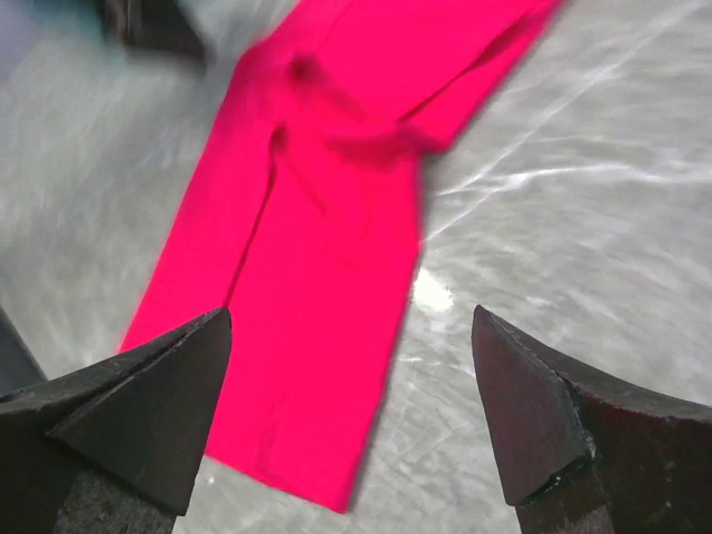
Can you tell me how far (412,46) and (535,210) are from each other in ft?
0.674

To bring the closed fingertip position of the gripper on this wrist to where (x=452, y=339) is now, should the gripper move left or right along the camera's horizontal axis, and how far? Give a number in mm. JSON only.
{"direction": "right", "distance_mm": 73}

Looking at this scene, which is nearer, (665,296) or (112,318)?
(665,296)

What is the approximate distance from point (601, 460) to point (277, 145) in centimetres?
42.2

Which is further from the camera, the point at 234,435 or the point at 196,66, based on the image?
the point at 196,66

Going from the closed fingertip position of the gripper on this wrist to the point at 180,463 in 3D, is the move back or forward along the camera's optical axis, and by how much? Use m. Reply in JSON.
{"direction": "back", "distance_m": 0.039}

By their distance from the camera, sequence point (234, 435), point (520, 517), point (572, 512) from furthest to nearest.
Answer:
1. point (234, 435)
2. point (520, 517)
3. point (572, 512)

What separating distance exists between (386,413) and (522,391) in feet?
0.837

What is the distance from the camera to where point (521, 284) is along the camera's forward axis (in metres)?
0.337

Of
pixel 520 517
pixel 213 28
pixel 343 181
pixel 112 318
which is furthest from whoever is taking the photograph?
pixel 213 28

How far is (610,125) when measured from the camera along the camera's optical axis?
0.351 meters

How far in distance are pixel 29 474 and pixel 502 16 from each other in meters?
0.464

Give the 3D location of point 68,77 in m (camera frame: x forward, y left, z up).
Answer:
(0.596, 0.408, 0.258)

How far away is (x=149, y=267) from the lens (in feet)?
1.492

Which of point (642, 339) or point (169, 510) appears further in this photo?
point (642, 339)

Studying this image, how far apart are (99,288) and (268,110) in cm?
26.3

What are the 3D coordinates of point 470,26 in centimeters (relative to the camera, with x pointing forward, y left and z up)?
(41.1, -10.0, 22.6)

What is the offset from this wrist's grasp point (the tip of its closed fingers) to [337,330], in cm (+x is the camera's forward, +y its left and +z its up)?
(21.9, 1.8, -3.7)

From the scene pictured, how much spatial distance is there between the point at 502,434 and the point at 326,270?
0.283 meters

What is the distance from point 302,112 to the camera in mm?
439

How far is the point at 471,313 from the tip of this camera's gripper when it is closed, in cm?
21.3

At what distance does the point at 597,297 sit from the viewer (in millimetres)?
318

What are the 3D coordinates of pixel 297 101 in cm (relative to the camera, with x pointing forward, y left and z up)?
(44.5, 6.8, 16.6)

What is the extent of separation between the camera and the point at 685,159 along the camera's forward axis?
0.326 meters

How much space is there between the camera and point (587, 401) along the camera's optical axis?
0.074 metres

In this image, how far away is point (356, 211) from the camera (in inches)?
15.45

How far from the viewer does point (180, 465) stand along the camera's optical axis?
11.0cm
